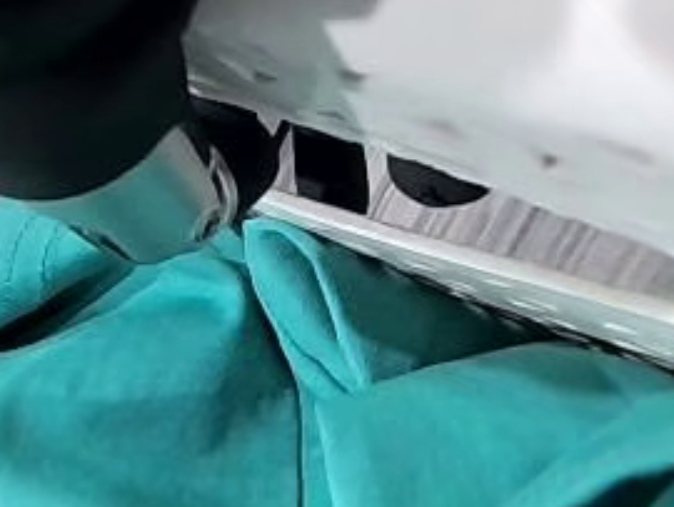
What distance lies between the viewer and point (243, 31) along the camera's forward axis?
2.74 inches

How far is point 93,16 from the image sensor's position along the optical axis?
0.199ft

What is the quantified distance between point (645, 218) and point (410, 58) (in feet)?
0.088

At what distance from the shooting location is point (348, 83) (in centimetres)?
7.1

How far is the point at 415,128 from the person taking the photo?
2.98 inches

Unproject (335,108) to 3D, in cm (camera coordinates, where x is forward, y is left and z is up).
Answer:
(7.9, 0.0, 1.5)

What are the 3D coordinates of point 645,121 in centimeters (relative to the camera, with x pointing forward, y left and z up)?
(5.6, -2.2, 0.9)

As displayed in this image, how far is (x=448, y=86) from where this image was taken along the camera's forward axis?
6.4cm

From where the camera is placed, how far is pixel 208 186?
96 millimetres

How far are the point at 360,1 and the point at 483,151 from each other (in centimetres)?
1.9

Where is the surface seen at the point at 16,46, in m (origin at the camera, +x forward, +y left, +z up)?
(0.059, 0.024, 0.015)

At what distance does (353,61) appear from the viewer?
6.6cm

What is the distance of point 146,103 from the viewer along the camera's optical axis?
73 mm

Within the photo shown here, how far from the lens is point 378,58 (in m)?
0.065
